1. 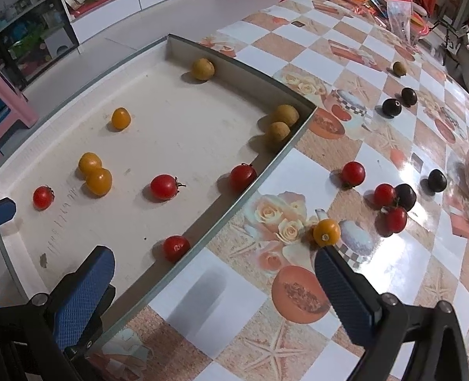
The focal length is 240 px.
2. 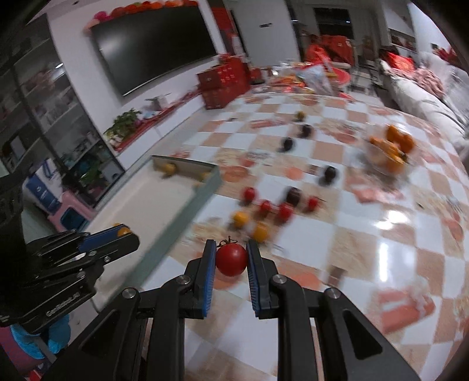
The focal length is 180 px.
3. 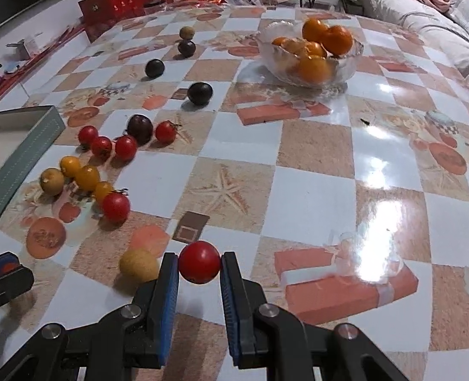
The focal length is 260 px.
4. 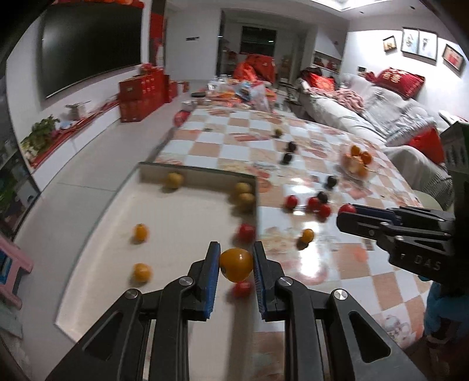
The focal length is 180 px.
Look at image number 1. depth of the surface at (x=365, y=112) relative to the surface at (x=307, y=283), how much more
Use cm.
8.2 centimetres

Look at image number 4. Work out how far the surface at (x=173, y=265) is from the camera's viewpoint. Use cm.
19.0 centimetres

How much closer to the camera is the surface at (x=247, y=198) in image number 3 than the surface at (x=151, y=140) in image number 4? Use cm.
130.8 centimetres

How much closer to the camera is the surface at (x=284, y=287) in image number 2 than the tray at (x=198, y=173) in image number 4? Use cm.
21.4 centimetres

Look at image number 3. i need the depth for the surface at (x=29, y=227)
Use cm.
18.7 centimetres

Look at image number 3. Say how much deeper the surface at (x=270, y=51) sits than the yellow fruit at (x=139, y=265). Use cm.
10.4 centimetres

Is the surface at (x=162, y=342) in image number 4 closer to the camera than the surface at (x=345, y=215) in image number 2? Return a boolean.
True

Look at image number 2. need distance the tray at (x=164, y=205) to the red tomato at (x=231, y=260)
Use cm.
23.2 centimetres

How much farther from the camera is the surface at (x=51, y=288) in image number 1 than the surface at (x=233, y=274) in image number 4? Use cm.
3.9 centimetres

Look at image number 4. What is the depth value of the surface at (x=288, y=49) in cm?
391.1 centimetres

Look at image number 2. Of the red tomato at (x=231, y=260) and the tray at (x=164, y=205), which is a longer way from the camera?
The tray

